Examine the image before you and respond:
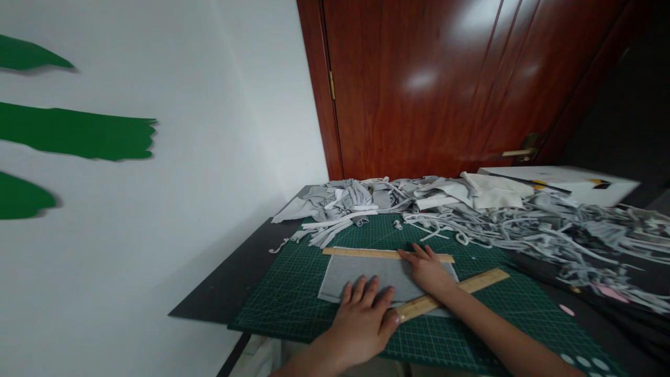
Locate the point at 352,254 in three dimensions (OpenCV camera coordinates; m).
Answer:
(0.030, 0.234, 0.441)

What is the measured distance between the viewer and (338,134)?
2.751ft

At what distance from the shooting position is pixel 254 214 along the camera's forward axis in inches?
35.22

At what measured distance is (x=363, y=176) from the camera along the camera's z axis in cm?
96.1

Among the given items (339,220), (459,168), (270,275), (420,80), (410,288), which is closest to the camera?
(410,288)

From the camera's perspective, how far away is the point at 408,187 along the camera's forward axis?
696mm

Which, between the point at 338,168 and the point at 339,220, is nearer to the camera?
the point at 339,220

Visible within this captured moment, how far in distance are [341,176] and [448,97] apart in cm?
66.1

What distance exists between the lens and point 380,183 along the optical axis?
0.740 metres

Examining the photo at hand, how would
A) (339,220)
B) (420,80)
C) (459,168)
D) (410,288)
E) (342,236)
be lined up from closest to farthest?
(410,288), (342,236), (339,220), (420,80), (459,168)

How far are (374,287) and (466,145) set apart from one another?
86.9 cm

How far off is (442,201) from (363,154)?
50.4 cm

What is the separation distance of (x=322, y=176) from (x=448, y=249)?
2.557ft

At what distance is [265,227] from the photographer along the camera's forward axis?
60.8 cm

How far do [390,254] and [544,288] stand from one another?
0.964 feet

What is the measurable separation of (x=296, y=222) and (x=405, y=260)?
0.389 metres

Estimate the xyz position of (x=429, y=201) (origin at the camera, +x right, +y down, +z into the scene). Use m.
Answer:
(0.296, 0.054, 0.555)

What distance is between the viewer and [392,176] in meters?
0.932

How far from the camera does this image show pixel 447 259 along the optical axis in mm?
405

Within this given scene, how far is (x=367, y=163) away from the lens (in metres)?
0.906

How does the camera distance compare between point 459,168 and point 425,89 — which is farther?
point 459,168

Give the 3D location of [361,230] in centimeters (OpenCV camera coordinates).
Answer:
(6.4, 17.9, 54.3)

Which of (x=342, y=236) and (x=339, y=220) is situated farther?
(x=339, y=220)
